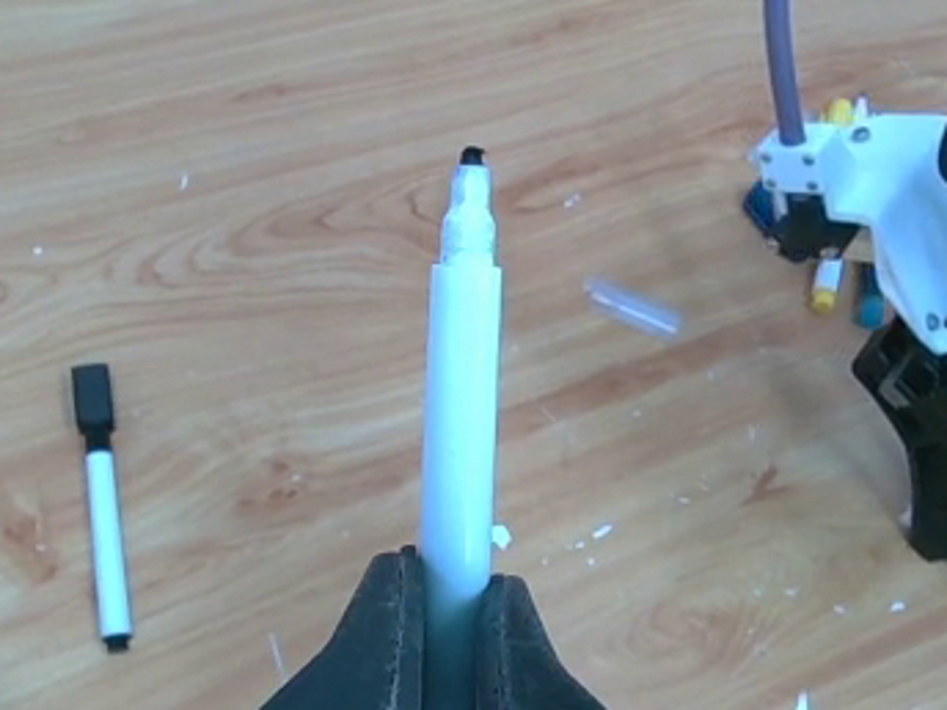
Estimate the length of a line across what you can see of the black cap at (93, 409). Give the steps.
Physical span ≈ 3.1 cm
Edges: (89, 364), (98, 449)
Span in the image = sqrt((98 - 89)^2 + (449 - 364)^2) = 85 px
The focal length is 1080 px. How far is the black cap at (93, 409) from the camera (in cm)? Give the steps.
Distance from the camera = focal length * physical span / span in the image = 1080 * 3.1 / 85 = 39.4 cm
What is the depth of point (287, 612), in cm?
38.1
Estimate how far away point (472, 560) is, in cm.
13.6
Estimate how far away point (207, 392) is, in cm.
40.6
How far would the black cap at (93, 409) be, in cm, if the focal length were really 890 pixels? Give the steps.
Distance from the camera = focal length * physical span / span in the image = 890 * 3.1 / 85 = 32.5 cm
